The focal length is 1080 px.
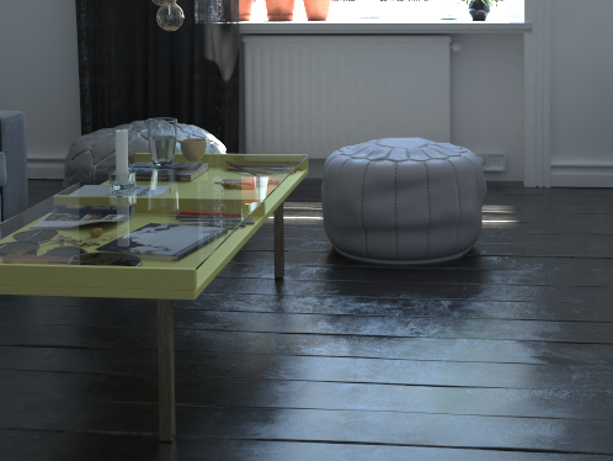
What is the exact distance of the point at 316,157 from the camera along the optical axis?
17.3 ft

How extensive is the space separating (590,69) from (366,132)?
1.10 meters

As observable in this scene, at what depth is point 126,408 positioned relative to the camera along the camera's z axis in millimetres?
2706

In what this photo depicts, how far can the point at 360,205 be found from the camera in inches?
150

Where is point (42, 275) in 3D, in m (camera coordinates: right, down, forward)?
(-0.56, 0.09, 2.41)

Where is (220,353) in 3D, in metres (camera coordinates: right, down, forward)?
(-0.23, 0.32, 3.05)

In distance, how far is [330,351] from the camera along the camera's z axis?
9.97ft

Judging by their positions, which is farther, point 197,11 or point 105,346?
point 197,11

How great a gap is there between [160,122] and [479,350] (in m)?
1.23

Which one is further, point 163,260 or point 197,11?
point 163,260

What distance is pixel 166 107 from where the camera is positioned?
17.0ft

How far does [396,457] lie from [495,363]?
0.61 metres

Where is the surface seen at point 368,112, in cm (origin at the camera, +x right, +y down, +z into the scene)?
(29, -55, 517)

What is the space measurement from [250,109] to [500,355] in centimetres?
259

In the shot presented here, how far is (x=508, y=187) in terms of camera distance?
199 inches

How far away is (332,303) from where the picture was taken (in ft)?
11.3

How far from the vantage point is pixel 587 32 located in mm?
4888

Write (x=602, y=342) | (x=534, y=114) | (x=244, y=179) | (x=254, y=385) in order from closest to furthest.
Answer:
(x=254, y=385) < (x=602, y=342) < (x=534, y=114) < (x=244, y=179)

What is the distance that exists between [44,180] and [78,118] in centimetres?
34

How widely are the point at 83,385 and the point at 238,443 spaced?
1.79ft

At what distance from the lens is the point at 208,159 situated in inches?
373

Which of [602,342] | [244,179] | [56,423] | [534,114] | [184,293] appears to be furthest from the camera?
[244,179]

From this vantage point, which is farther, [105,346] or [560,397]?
[105,346]
